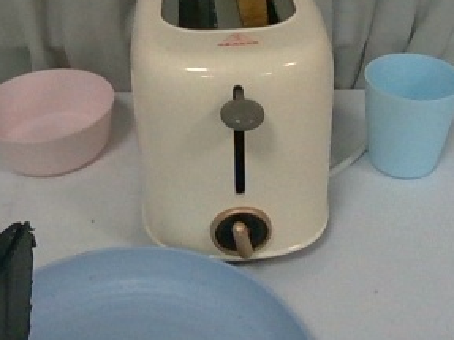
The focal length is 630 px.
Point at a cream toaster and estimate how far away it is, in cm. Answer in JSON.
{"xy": [233, 100], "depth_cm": 35.2}
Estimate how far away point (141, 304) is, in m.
0.401
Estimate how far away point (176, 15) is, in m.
0.420
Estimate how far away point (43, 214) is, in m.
0.489
